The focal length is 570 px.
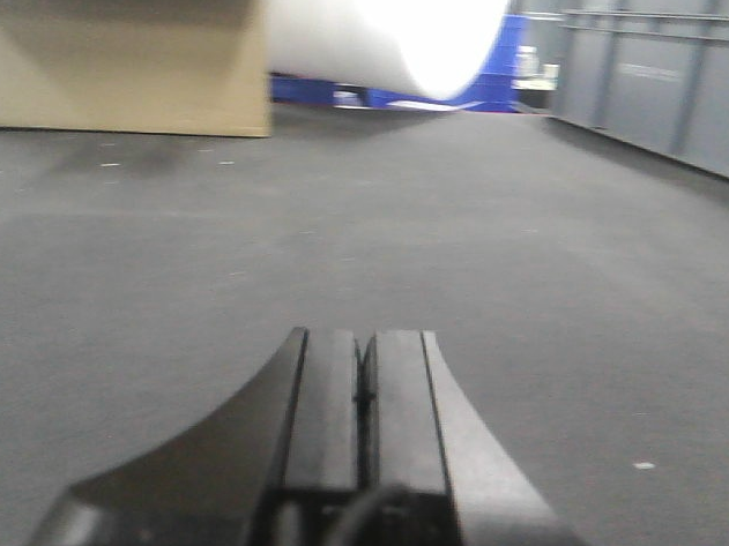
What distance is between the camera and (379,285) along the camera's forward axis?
466 mm

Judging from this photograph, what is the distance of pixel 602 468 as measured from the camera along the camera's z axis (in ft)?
0.983

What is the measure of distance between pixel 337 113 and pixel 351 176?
45.5 centimetres

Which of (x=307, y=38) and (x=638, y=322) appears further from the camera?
(x=307, y=38)

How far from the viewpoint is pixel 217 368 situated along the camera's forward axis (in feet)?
1.145

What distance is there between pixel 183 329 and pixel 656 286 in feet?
1.289

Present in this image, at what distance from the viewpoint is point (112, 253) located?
0.483 m

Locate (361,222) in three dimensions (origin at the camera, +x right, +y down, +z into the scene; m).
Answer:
(-0.004, -0.053, 0.595)

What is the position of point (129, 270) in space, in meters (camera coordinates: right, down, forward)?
(-0.189, -0.002, 0.456)

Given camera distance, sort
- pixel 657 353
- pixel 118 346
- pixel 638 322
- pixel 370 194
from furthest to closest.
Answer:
1. pixel 370 194
2. pixel 638 322
3. pixel 657 353
4. pixel 118 346

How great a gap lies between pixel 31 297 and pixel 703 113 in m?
0.932

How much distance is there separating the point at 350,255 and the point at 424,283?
0.077m

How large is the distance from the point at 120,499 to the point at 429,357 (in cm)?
5.7

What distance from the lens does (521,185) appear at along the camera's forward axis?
0.769m

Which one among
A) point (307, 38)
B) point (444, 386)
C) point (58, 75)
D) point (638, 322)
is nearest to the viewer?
point (444, 386)

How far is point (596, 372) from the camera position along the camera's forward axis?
1.240 feet

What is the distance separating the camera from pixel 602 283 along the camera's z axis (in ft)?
1.647

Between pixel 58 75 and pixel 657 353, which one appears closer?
pixel 657 353

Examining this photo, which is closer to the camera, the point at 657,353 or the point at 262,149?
the point at 657,353

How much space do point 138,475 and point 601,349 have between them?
1.262 feet

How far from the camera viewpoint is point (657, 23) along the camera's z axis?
0.948 metres

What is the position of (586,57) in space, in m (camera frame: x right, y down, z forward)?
(0.438, -0.428, 1.127)

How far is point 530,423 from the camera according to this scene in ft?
1.072
